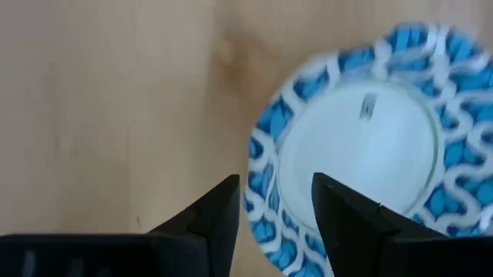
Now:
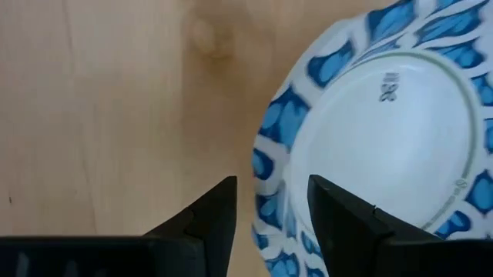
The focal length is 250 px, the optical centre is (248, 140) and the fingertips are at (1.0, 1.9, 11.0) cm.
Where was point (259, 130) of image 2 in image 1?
[256, 124]
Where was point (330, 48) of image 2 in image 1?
[311, 73]
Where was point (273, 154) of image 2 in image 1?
[263, 142]
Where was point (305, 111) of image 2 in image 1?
[289, 115]
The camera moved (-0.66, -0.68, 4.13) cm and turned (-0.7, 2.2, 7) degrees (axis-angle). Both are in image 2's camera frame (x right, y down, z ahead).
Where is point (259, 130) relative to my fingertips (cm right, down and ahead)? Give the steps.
Match in image 1: (256, 124)
Lens distortion: small
With the camera's turn undone = (256, 124) rotated by (0.7, -2.2, -7) degrees = (244, 121)
Shift in x = 244 - 259 = -15 px
Pixels from centre = 244 - 248 = -4 px
Depth = (focal length × move right - pixels from centre × move ahead) / shift = (250 × (-0.66) - (-4) × 4.13) / (-15) = (-165 - (-16.52)) / (-15) = -148.48 / (-15) = 9.9 cm
Right of the camera = (x - centre x) × depth / focal length = (259 - 248) × 9.9 / 250 = 0.4 cm
Down from the camera = (y - centre y) × depth / focal length = (130 - 140) × 9.9 / 250 = -0.4 cm
Offset = (right, down, depth) - fingertips = (0.4, -0.4, 9.9) - (1.0, 1.9, 11.0) = (-0.6, -2.3, -1.1) cm
Between the fingers? no
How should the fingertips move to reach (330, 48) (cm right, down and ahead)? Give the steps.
Match in image 1: (311, 73)
Lens distortion: small
With the camera's turn undone = (311, 73) rotated by (0.7, -2.2, -7) degrees = (292, 64)
Shift in x = 292 - 330 = -38 px
Pixels from centre = 292 - 248 = 44 px
Depth = (focal length × move right - pixels from centre × move ahead) / shift = (250 × (-0.66) - 44 × 4.13) / (-38) = (-165 - 181.72) / (-38) = -346.72 / (-38) = 9.1 cm
Right of the camera = (x - centre x) × depth / focal length = (330 - 248) × 9.1 / 250 = 3.0 cm
Down from the camera = (y - centre y) × depth / focal length = (48 - 140) × 9.1 / 250 = -3.3 cm
Offset = (right, down, depth) - fingertips = (3.0, -3.3, 9.1) - (1.0, 1.9, 11.0) = (2.0, -5.2, -1.9) cm
Between the fingers? no
